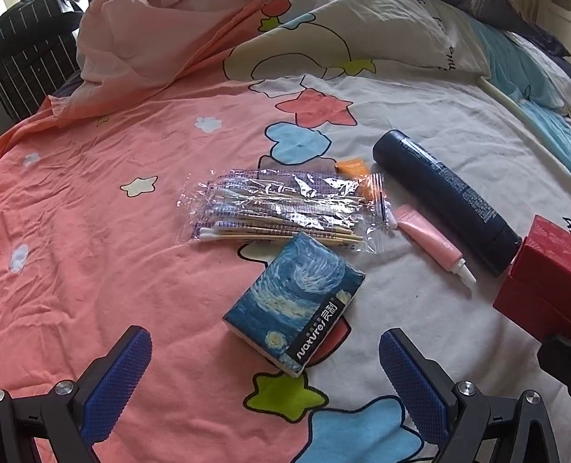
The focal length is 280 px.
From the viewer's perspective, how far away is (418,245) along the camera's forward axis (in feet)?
0.561

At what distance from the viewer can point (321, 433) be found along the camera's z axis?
11.0cm

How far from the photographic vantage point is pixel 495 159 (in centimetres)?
22.9

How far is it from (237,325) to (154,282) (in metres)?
0.071

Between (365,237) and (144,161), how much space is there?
0.205 meters

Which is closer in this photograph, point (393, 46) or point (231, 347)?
point (231, 347)

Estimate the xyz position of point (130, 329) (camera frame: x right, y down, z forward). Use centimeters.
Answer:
(-6.2, 3.9, 9.5)

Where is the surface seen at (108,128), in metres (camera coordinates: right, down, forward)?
(-0.215, -0.133, 0.278)

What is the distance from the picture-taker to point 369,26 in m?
0.305

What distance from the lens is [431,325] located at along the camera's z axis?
13.9 cm

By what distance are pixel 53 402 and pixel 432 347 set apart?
172 mm

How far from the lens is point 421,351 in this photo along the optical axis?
0.131 m

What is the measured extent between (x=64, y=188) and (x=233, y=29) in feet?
1.001

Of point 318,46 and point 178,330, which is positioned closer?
point 178,330

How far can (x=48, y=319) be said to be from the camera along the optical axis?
0.458 feet

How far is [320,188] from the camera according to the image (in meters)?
0.196

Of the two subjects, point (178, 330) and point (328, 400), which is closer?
point (328, 400)
